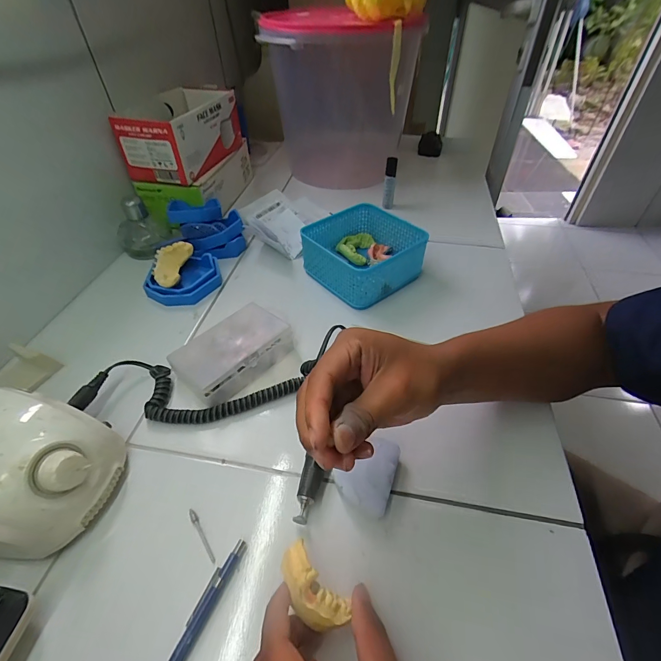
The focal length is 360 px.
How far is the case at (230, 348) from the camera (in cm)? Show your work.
Opposite edges: (186, 385), (284, 320)
Physical size ≈ 12.8 cm
Size in pixels = sqrt((284 - 186)^2 + (385 - 320)^2) = 118 px
Distance from the camera = focal length * physical size / size in pixels = 360 * 12.8 / 118 = 39.1 cm
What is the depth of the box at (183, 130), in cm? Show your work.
Opposite edges: (114, 135), (242, 135)
Physical size ≈ 21.3 cm
Size in pixels = 242 - 114 = 128 px
Distance from the camera = focal length * physical size / size in pixels = 360 * 21.3 / 128 = 59.9 cm
